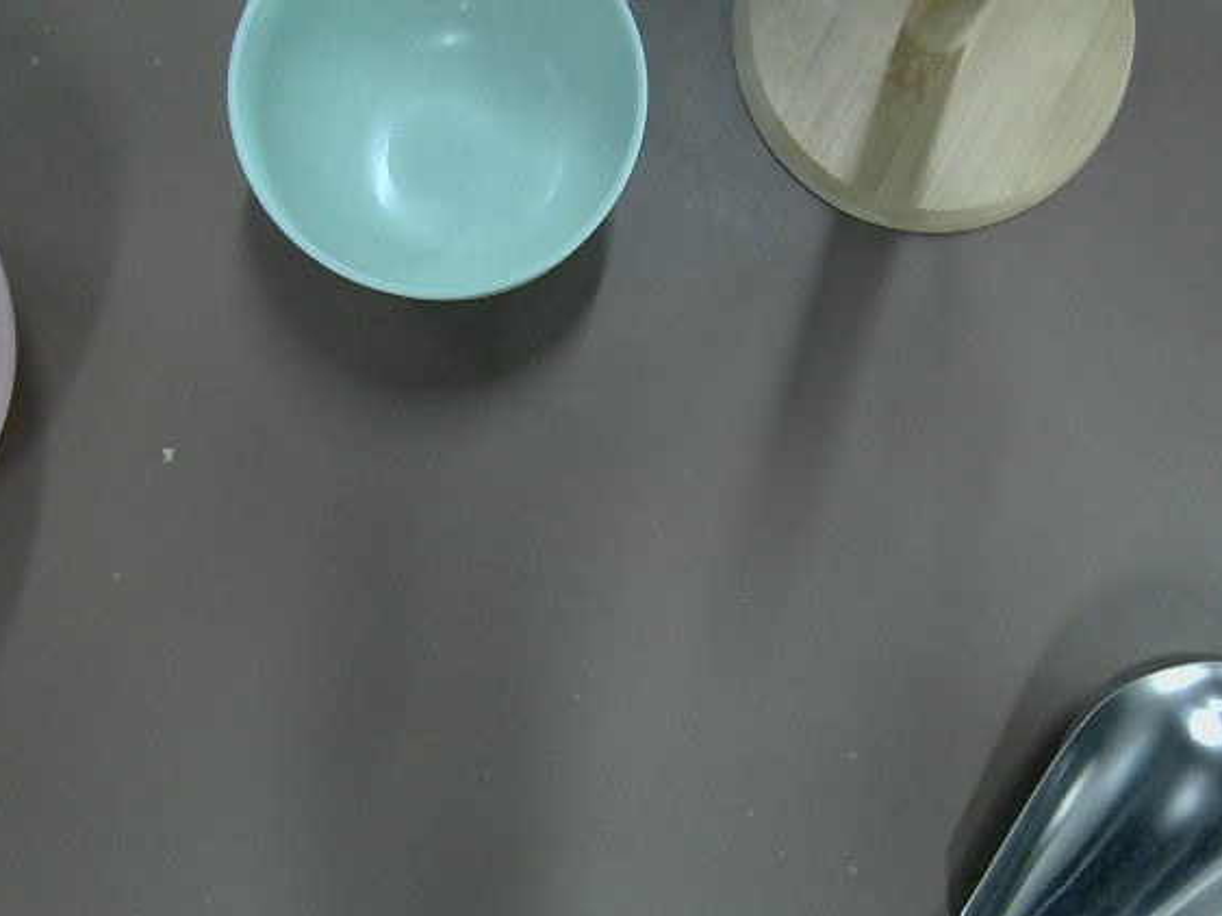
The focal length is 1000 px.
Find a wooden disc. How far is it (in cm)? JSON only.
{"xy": [934, 129], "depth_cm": 37.0}
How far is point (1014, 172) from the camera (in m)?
0.371
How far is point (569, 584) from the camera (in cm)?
37.4
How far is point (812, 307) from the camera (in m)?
0.378
